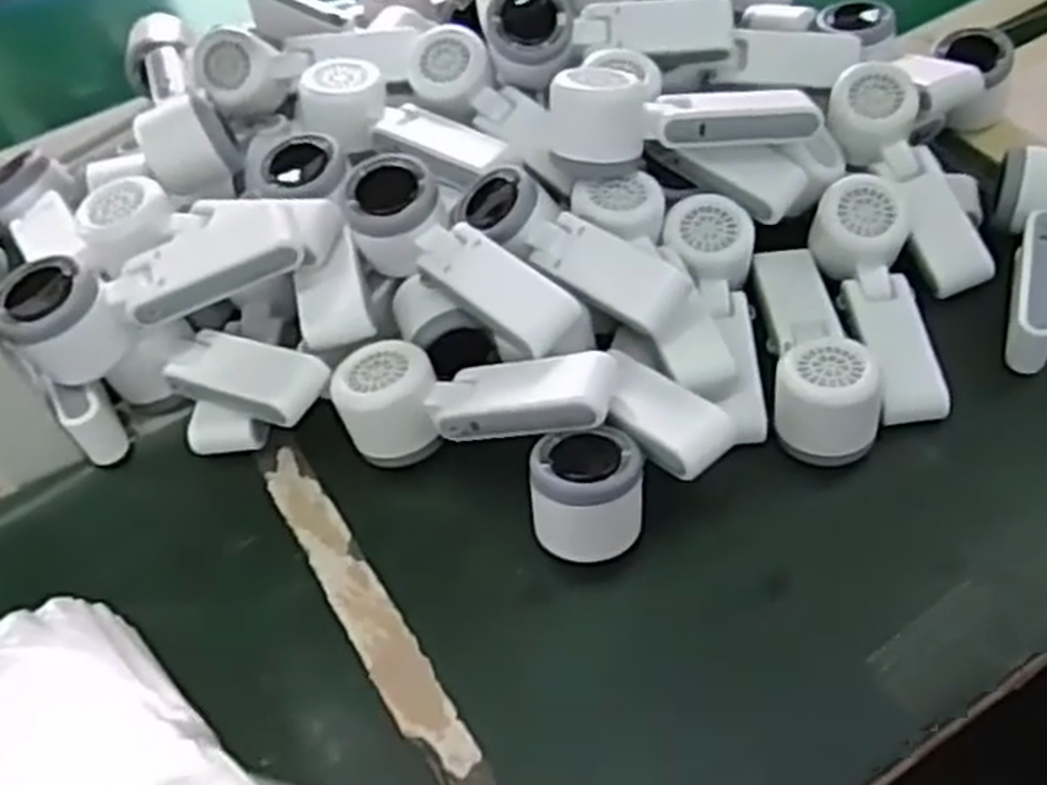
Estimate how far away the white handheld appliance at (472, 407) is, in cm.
56.5
